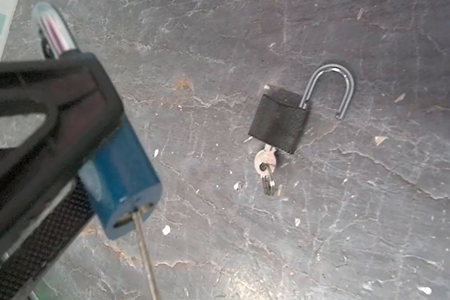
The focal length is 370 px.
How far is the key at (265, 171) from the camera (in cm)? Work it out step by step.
Actual span ≈ 3.1 cm
Opposite edges: (265, 145), (265, 194)
Span in pixels = 194 − 145 = 49 px
Depth = focal length × actual span / span in pixels = 370 × 3.1 / 49 = 23.4 cm
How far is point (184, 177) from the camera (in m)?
0.292
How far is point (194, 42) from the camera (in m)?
0.300
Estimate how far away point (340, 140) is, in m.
0.224
